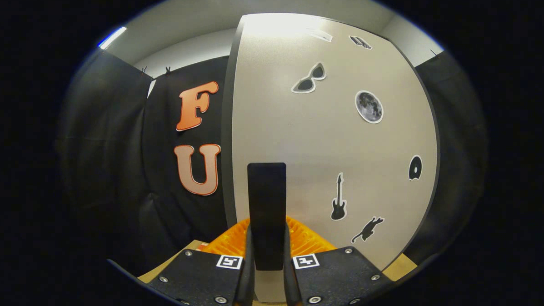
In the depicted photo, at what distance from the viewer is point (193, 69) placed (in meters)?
0.761

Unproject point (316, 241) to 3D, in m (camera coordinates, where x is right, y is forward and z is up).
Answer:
(0.033, 0.087, -0.073)

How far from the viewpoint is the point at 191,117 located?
27.92 inches

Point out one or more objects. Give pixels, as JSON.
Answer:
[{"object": "cabinet door", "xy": [293, 136]}]

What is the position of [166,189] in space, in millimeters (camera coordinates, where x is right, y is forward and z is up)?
(-625, 697, -248)

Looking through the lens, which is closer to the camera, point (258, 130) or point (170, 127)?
point (258, 130)

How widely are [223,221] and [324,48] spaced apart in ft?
2.704

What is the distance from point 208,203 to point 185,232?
12.44 inches

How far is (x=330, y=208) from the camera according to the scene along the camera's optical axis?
149 millimetres

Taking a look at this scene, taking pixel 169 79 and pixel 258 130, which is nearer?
pixel 258 130

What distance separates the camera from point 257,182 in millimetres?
112

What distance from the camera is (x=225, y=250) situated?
7.6cm

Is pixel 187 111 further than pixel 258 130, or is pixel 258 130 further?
pixel 187 111

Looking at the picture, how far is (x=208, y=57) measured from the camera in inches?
31.70

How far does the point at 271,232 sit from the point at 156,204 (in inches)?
38.05

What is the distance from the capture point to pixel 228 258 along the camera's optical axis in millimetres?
61

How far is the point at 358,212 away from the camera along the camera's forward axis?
0.484ft

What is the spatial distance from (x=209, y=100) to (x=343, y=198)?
0.790m
